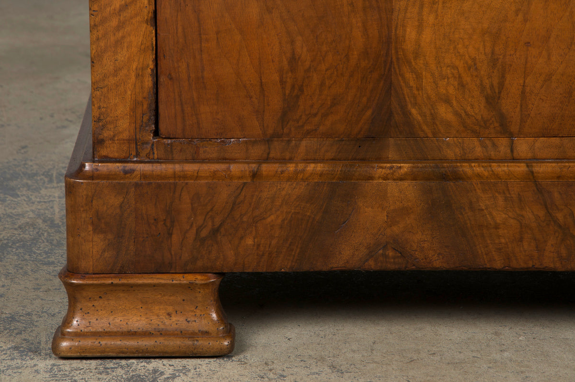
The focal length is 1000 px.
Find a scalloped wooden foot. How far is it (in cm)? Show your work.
Position in the image: (143, 316)
Edges: (63, 318), (224, 316)
Size in pixels = √((224 - 63)² + (318 - 316)²) = 161 px
Physical size ≈ 14.3 cm
Depth = focal length × physical size / size in pixels = 1000 × 14.3 / 161 = 88.8 cm
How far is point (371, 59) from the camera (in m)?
0.89
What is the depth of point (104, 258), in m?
0.89
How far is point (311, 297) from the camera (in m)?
1.03
